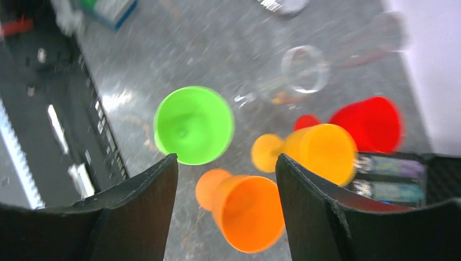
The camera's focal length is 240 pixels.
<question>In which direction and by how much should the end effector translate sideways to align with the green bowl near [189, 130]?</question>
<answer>Roughly 53 mm to the left for the green bowl.</answer>
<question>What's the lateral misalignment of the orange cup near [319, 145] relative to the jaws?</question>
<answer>Probably 140 mm to the right.</answer>
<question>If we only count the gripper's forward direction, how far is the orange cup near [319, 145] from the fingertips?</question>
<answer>129 mm or so.</answer>
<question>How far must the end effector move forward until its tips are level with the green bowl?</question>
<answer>That'd be 121 mm.</answer>
